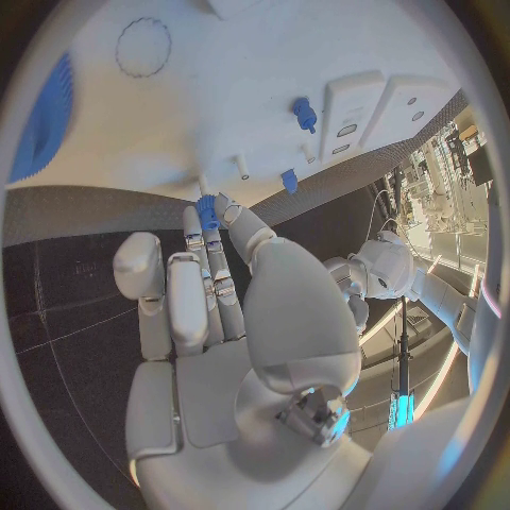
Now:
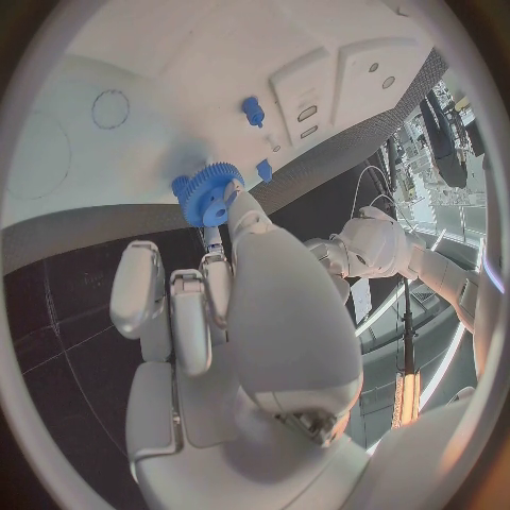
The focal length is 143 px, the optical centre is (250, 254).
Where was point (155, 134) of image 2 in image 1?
[190, 106]
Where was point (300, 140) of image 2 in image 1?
[330, 156]
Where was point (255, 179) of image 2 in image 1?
[277, 187]
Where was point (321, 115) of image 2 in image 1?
[356, 135]
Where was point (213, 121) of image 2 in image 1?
[258, 113]
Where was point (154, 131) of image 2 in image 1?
[190, 102]
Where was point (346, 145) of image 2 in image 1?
[363, 166]
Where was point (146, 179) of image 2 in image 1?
[163, 164]
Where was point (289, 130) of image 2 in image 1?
[325, 143]
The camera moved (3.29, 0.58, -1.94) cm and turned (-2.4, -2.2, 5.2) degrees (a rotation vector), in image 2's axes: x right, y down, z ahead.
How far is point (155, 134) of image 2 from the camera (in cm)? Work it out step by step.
Match in image 1: (190, 106)
Lens distortion: too large to triangulate
Depth ≈ 7.8 cm
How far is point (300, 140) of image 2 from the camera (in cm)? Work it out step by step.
Match in image 1: (330, 156)
Lens distortion: too large to triangulate
Depth ≈ 16.8 cm
